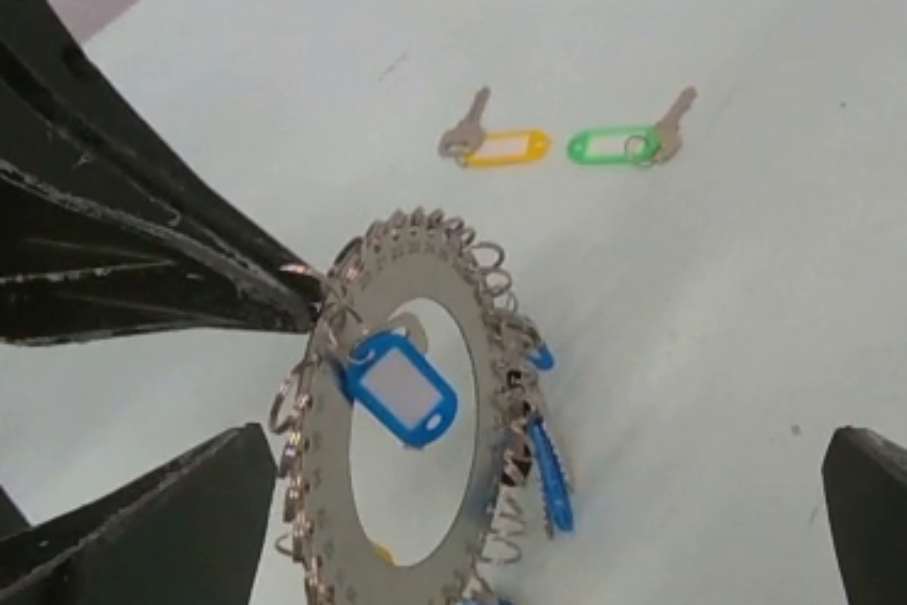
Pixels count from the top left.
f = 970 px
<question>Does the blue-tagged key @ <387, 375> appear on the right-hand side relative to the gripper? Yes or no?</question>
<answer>no</answer>
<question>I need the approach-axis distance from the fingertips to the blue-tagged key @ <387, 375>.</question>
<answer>around 8.6 centimetres</answer>
